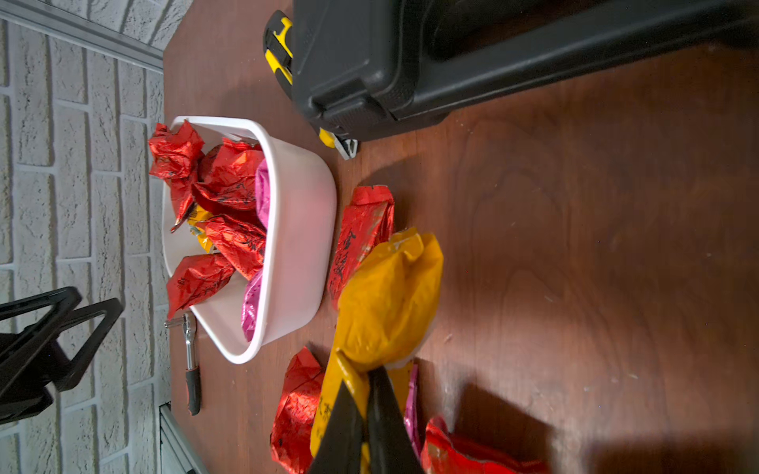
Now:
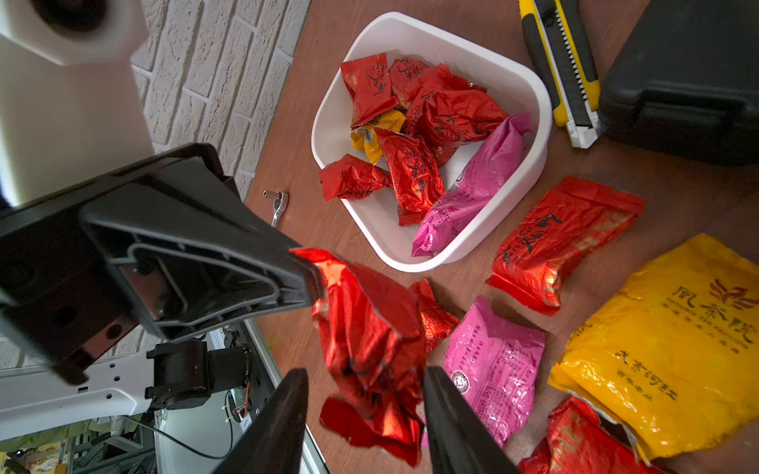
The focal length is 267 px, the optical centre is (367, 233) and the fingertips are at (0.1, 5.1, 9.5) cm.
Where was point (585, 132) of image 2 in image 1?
[346, 143]
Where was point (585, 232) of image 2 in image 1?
[363, 242]
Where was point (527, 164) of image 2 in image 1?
[273, 200]
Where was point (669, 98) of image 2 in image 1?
[327, 97]
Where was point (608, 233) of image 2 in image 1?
[375, 232]
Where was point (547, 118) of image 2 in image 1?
[268, 150]
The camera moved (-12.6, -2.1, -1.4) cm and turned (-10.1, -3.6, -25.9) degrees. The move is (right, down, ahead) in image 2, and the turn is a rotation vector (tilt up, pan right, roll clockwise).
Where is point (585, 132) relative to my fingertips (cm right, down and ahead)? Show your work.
In image 1: (346, 143)
Lens distortion: small
With the camera's turn undone = (346, 143) rotated by (10.1, 3.6, 25.9) degrees = (417, 92)
Parallax in x = 417 - 585 = -168 px
Pixels from centre = 417 - 367 = 50 px
Depth = (focal length · move right - pixels from centre · move ahead) / parallax = (267 · (-12.6) - 50 · (-1.4)) / (-168) = (-3364.2 - (-70)) / (-168) = -3294.2 / (-168) = 19.6 cm
Right of the camera ≈ 16.1 cm
Down from the camera ≈ -6.9 cm
From the fingertips = (right, down, depth) - fingertips = (16.1, -6.9, 19.6) - (0.1, 5.1, 9.5) = (16.0, -12.0, 10.1) cm
Is that point where the fingertips would close? no
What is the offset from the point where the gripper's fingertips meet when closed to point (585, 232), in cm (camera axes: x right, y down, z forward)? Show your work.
In image 1: (363, 242)
Lens distortion: small
With the camera's turn undone = (363, 242) rotated by (10.1, 3.6, 25.9) degrees = (386, 197)
Parallax in x = 386 - 585 = -199 px
Pixels from centre = 386 - 367 = 19 px
Depth = (focal length · move right - pixels from centre · move ahead) / parallax = (267 · (-12.6) - 19 · (-1.4)) / (-199) = (-3364.2 - (-26.6)) / (-199) = -3337.6 / (-199) = 16.8 cm
Right of the camera = (x - centre x) · depth / focal length = (585 - 367) · 16.8 / 267 = 13.7 cm
Down from the camera = (y - centre y) · depth / focal length = (232 - 233) · 16.8 / 267 = -0.1 cm
From the fingertips = (right, down, depth) - fingertips = (13.7, -0.1, 16.8) - (0.1, 5.1, 9.5) = (13.6, -5.2, 7.3) cm
Is that point where the fingertips would close? no
